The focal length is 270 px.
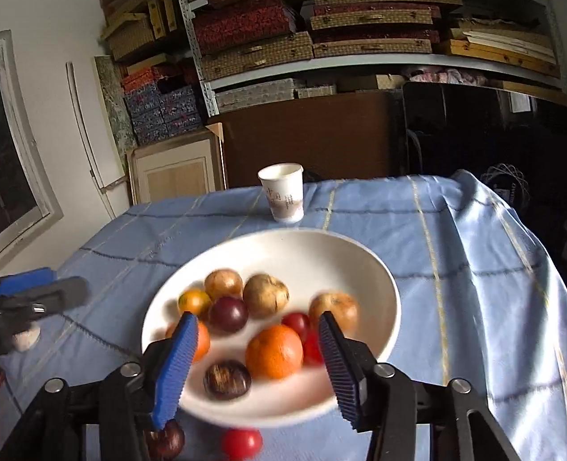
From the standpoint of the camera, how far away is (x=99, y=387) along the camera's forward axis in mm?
60

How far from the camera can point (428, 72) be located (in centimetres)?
96.9

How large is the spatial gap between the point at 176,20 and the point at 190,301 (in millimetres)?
1547

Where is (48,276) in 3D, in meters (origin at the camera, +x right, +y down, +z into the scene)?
(-0.207, 0.038, 0.174)

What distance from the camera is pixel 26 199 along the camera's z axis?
0.924 metres

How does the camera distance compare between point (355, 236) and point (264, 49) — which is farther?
point (264, 49)

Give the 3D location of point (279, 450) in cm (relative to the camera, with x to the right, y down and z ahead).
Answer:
(0.1, 16.3, 15.6)

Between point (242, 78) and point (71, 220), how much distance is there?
3.756 ft

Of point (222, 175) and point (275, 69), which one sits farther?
point (222, 175)

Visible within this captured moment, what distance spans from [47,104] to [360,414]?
1657 mm

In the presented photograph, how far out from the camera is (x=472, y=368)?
170 mm

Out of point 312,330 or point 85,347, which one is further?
point 85,347

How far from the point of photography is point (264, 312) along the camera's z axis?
9.98 inches

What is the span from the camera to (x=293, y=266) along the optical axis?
33.8 centimetres

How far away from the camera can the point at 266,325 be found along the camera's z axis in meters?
0.264

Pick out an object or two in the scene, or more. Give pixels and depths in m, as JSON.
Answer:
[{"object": "cherry tomato", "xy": [241, 442], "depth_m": 0.145}]

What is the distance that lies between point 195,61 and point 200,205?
0.990 metres

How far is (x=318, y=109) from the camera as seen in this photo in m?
1.136
